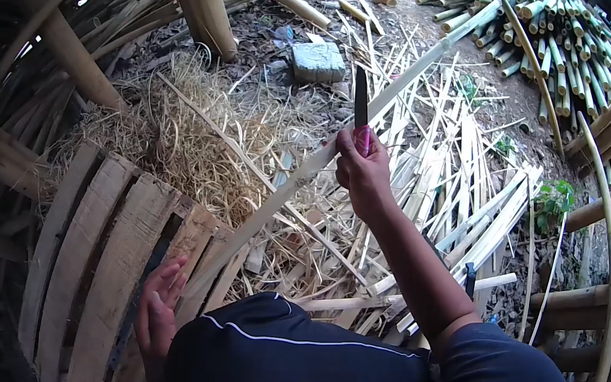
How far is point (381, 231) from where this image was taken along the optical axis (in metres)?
0.353

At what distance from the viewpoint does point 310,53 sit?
95.3 cm

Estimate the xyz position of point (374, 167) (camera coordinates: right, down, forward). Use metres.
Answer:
(0.093, -0.032, 0.343)

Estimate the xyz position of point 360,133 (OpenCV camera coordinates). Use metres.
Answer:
(0.079, -0.084, 0.362)

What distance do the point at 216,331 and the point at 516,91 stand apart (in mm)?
1869

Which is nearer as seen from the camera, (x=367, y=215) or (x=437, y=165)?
(x=367, y=215)

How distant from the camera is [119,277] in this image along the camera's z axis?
0.967ft

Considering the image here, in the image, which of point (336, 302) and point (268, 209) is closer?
point (268, 209)

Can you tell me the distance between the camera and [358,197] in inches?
13.90

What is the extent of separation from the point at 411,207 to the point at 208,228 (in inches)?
22.58

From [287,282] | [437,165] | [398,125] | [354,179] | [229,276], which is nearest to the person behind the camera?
[354,179]

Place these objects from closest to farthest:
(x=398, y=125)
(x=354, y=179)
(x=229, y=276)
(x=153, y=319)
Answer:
(x=153, y=319), (x=354, y=179), (x=229, y=276), (x=398, y=125)

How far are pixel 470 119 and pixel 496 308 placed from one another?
773mm

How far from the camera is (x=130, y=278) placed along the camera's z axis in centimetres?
29.4

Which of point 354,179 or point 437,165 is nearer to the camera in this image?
point 354,179

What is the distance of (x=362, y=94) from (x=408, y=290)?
0.299 m

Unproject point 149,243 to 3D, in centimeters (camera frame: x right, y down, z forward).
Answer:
(-21.9, 7.3, 31.2)

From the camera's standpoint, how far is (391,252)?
354 mm

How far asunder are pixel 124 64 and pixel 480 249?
1789mm

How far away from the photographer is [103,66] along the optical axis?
39.41 inches

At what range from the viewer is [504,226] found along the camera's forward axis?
2.236ft

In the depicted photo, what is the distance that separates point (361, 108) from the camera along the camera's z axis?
35.3 centimetres

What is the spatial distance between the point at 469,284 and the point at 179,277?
2.274ft
